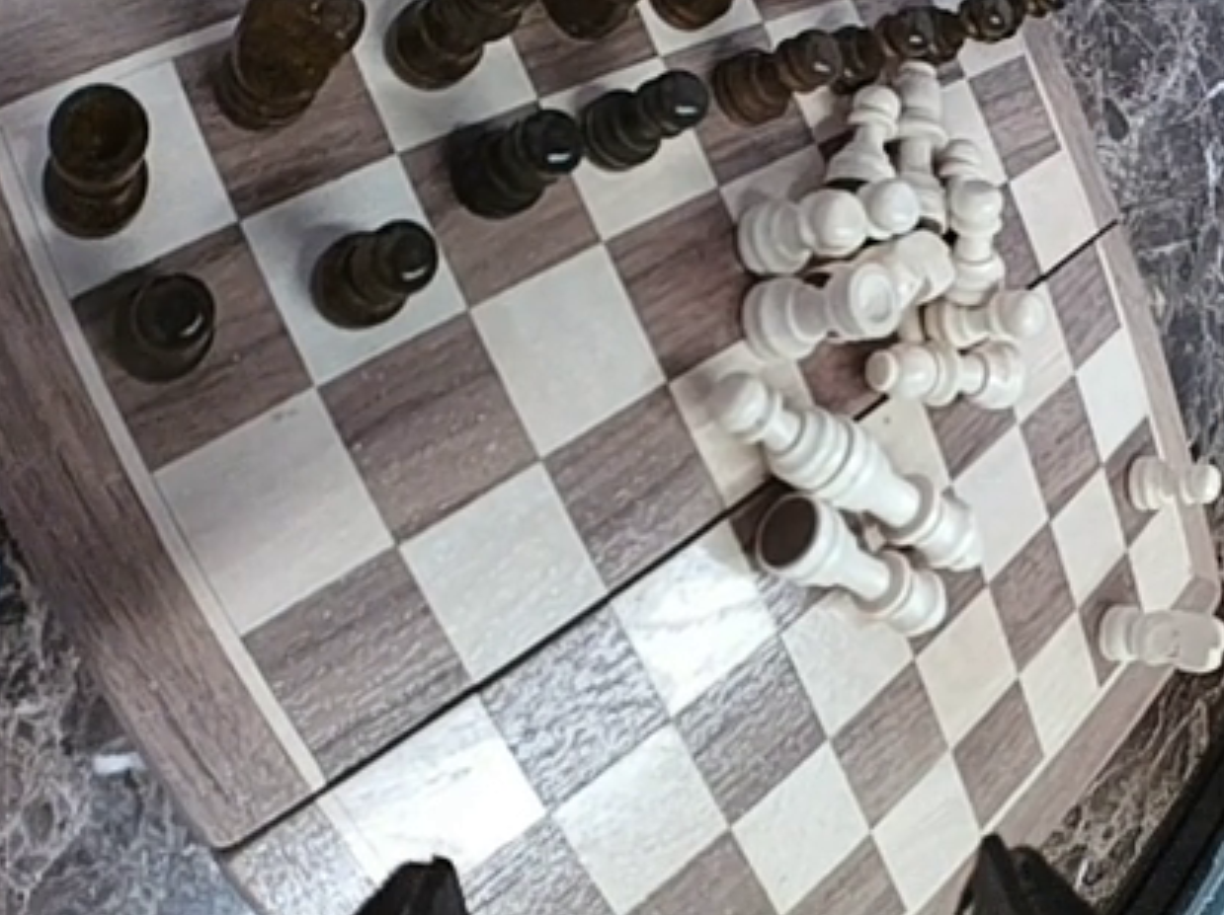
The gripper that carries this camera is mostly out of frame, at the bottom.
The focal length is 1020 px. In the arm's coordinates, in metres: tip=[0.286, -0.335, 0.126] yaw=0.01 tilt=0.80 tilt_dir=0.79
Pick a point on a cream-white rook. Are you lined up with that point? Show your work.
Cream-white rook: pixel (801, 543)
Spot straight below the gripper: (421, 735)
Gap right in the image ≈ 0.071 m
Gap up in the image ≈ 0.030 m
Image right, in the arm's axes = (cos(yaw), sin(yaw)) = (cos(0.01), sin(0.01)) = (1.000, 0.010)
Image up, in the arm's axes = (-sin(yaw), cos(yaw)) = (-0.010, 1.000)
Move = gap right · image right + gap up · image up = 0.071 · (1.000, 0.010) + 0.030 · (-0.010, 1.000) = (0.071, 0.031) m
Target = tip + move = (0.286, -0.335) + (0.071, 0.031) = (0.357, -0.304) m
Length of the move = √(0.071² + 0.031²) = 0.077 m
Lined up (within 0.02 m)? 0.077 ≥ 0.02, so no
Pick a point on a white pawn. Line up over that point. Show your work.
White pawn: pixel (1189, 644)
Spot straight below the gripper: (421, 735)
Gap right in the image ≈ 0.201 m
Gap up in the image ≈ -0.007 m, after correcting for the viewing angle (in raw pixels, the point is above the landing spot)
Image right, in the arm's axes = (cos(yaw), sin(yaw)) = (cos(0.01), sin(0.01)) = (1.000, 0.010)
Image up, in the arm's axes = (-sin(yaw), cos(yaw)) = (-0.010, 1.000)
Move = gap right · image right + gap up · image up = 0.201 · (1.000, 0.010) + (-0.007) · (-0.010, 1.000) = (0.201, -0.005) m
Target = tip + move = (0.286, -0.335) + (0.201, -0.005) = (0.487, -0.340) m
Length of the move = √(0.201² + (-0.005)²) = 0.201 m
Lined up before moving (within 0.02 m)? 0.201 ≥ 0.02, so no
